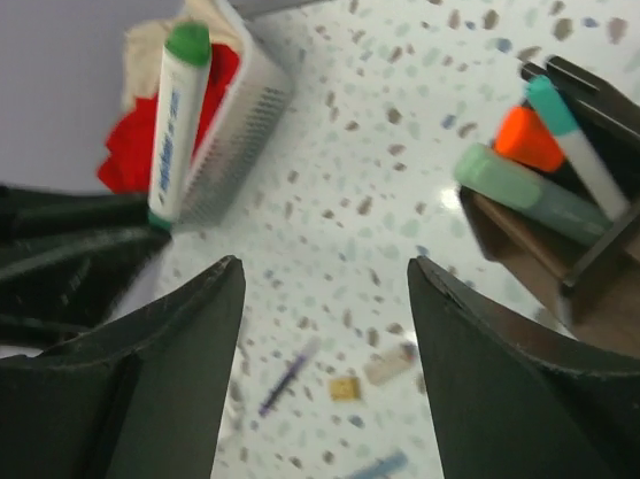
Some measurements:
Width-wise, the green cap at (187, 43) comes in at 1.2 cm.
distance from the organizer at (616, 290) to the green cap at (187, 43) is roughly 23.4 cm
As for the green cap at (187, 43) and the organizer at (616, 290), the farther away is the organizer.
